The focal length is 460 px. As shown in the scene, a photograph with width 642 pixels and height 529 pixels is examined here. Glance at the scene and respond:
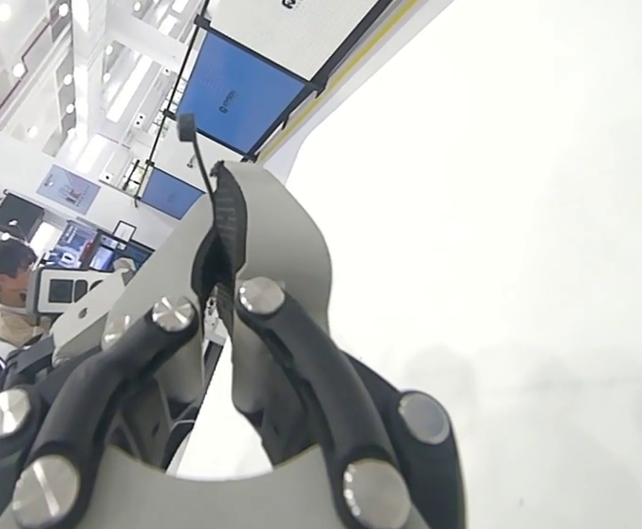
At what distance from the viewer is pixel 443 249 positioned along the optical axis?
1.046ft

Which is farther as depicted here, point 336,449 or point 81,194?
point 81,194

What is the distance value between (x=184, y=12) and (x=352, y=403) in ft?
22.78

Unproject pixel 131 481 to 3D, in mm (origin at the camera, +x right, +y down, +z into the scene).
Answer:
(-27, 31, 62)

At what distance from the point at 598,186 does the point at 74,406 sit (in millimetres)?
254

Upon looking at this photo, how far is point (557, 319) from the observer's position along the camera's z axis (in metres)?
0.23

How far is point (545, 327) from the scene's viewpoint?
235mm

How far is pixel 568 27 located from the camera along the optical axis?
0.992 feet

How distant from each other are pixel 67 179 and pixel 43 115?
2.14 m

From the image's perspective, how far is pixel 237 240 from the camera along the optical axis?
0.11 metres

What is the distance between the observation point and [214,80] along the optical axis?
330.2cm

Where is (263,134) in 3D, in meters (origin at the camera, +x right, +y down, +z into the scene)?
(-0.516, -1.233, 3.840)

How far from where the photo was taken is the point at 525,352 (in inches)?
9.40

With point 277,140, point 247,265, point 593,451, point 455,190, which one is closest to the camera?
point 247,265

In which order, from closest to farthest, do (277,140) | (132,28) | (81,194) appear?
(277,140) → (81,194) → (132,28)

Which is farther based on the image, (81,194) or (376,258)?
(81,194)

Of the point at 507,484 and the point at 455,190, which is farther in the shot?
the point at 455,190

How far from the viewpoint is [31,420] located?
6.5 centimetres

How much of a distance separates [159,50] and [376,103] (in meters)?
6.36

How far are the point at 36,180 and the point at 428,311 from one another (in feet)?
16.29

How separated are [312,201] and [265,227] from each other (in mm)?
478

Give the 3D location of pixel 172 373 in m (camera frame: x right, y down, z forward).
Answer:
(-0.030, 0.022, 0.086)

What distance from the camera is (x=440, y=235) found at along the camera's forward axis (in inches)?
12.92
